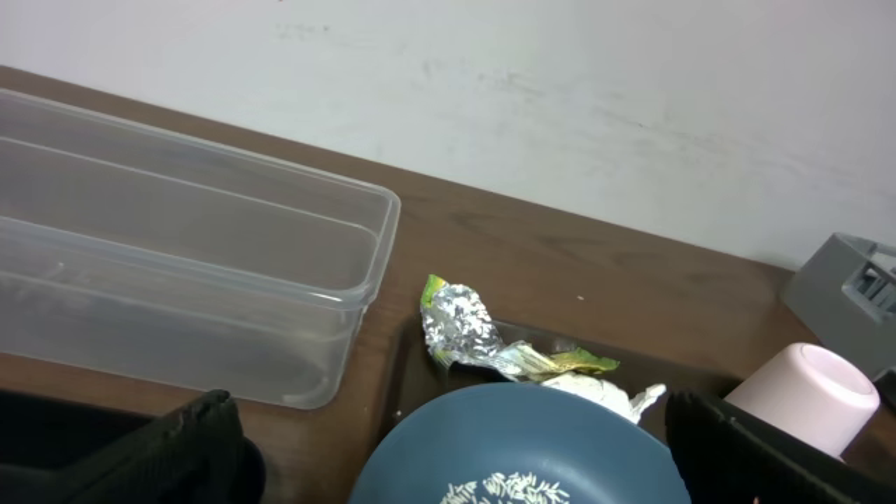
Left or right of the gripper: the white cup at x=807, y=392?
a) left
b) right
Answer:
b
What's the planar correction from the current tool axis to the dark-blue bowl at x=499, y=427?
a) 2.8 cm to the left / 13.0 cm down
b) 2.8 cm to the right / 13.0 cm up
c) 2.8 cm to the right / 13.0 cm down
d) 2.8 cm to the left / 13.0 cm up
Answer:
c
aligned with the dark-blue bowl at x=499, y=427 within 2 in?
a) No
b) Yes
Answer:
a
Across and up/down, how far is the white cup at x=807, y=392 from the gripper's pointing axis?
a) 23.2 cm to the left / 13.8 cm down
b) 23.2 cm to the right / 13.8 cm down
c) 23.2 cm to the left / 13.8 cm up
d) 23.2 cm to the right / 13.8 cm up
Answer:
b
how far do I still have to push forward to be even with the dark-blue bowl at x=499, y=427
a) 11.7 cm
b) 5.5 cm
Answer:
a
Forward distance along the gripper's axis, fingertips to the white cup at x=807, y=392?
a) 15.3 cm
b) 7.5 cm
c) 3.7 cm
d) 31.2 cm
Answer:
a
